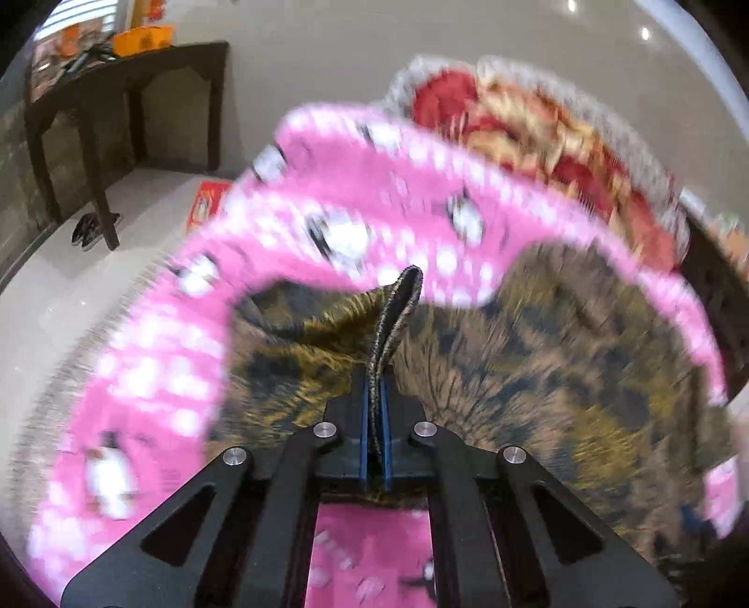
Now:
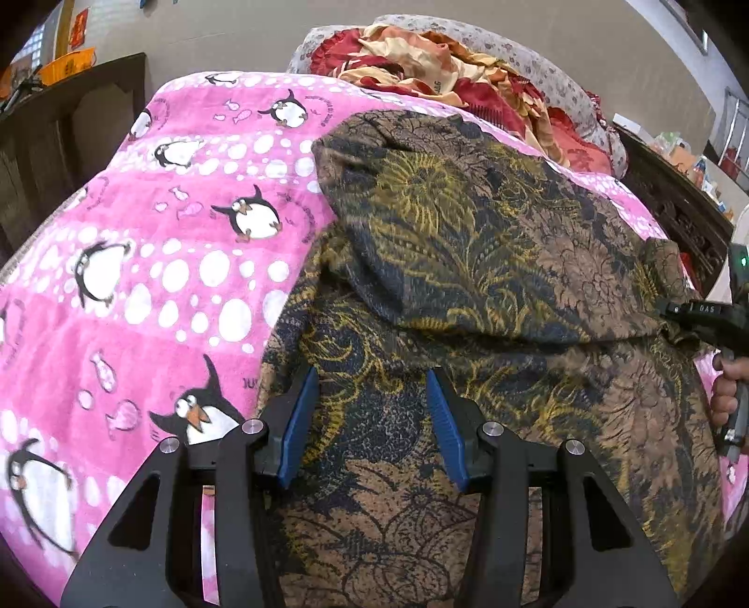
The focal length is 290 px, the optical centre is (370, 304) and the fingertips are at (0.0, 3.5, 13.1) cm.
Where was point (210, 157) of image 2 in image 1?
[385, 261]
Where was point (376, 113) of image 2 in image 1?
[547, 249]
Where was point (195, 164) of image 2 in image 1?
[368, 266]
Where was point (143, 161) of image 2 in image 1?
[290, 236]
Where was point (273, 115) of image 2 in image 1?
[450, 217]
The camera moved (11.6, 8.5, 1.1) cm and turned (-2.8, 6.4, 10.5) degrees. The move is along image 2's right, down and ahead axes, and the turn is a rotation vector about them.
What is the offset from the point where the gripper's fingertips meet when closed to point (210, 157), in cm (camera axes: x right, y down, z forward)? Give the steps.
Match in image 1: (385, 261)
Lens distortion: too large to triangulate
Depth ≈ 19.0 cm
Right of the camera ≈ -13.3 cm
Down from the camera ≈ -12.2 cm
Offset = (right, down, depth) - fingertips = (-13.3, -12.2, 19.0) - (0.0, 3.5, 13.1) = (-13.3, -15.7, 5.9) cm
Is that point where the fingertips would close? no
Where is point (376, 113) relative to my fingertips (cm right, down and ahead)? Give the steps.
Match in image 1: (547, 249)
Lens distortion: too large to triangulate
Depth ≈ 22.1 cm
Right of the camera ≈ 0.5 cm
Down from the camera ≈ -17.4 cm
Offset = (right, down, depth) - fingertips = (0.5, -17.4, 22.1) - (0.0, 3.5, 13.1) = (0.5, -20.9, 9.0) cm
Is that point where the fingertips would close? no
